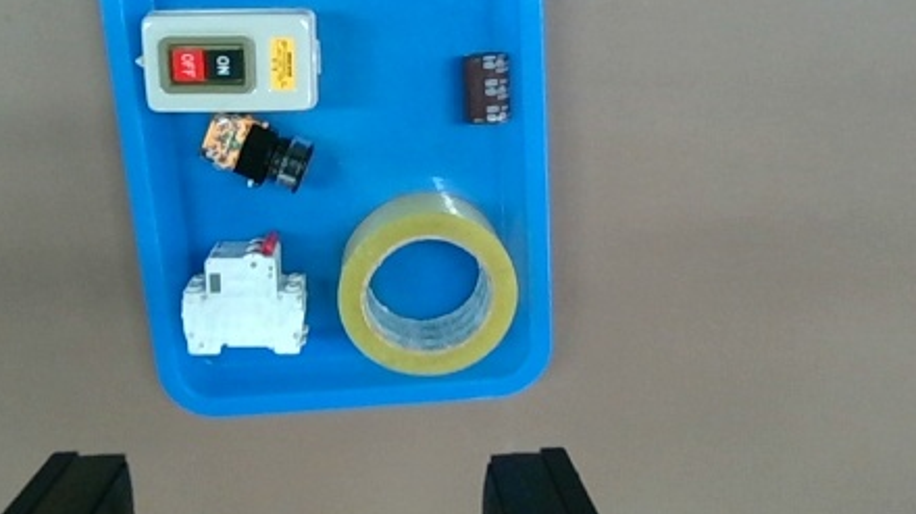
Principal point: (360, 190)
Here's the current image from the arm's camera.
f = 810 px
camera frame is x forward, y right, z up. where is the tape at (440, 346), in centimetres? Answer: [52.6, 5.2, -10.2]
